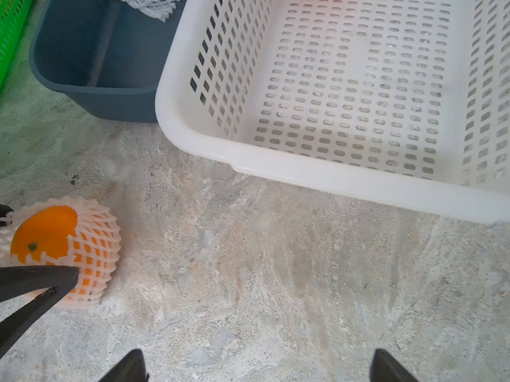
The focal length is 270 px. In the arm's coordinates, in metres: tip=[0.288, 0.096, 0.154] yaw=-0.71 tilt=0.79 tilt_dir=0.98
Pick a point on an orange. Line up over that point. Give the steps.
Orange: at (45, 230)
Where the gripper would land: (274, 326)
Gap right in the picture: about -0.187 m
Gap up in the picture: about 0.070 m
Picture right, in the arm's axes = (cos(yaw), sin(yaw)) = (cos(-0.71), sin(-0.71)) = (0.758, -0.652)
Picture up, in the arm's axes = (-sin(yaw), cos(yaw)) = (0.652, 0.758)
Move = gap right * picture right + gap up * picture up = -0.187 * (0.758, -0.652) + 0.070 * (0.652, 0.758) = (-0.096, 0.175) m
Goal = tip + move = (0.288, 0.096) + (-0.096, 0.175) = (0.192, 0.271) m
Distance to move = sqrt((-0.096)^2 + 0.175^2) = 0.200 m
Already lined up (within 0.02 m)? 0.200 >= 0.02, so no
